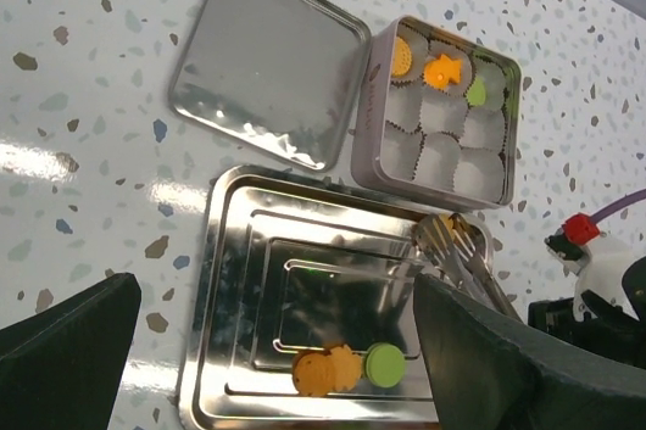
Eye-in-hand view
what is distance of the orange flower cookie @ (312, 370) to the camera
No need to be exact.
~46 cm.
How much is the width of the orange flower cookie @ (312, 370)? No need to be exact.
~4 cm.
